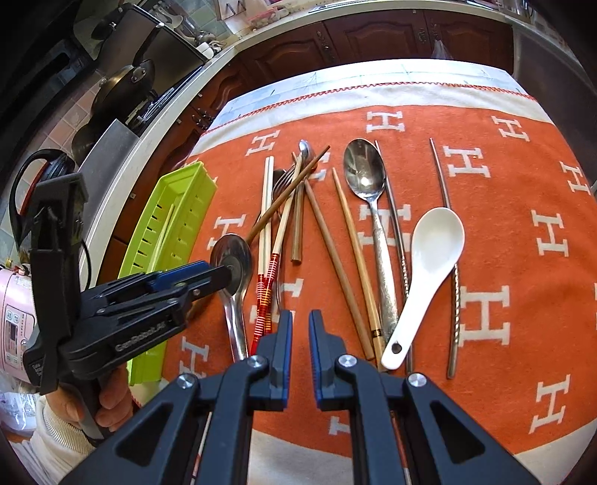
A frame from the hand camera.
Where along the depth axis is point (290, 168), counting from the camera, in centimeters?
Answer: About 24.6 centimeters.
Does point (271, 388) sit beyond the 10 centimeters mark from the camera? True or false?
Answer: False
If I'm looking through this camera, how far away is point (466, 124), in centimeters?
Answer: It's roughly 17.8 centimeters from the lens.
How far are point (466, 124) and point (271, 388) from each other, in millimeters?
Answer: About 308 millimeters apart.
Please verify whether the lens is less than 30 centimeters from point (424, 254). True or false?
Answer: True
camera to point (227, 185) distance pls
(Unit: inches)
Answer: 11.5 inches, roughly.
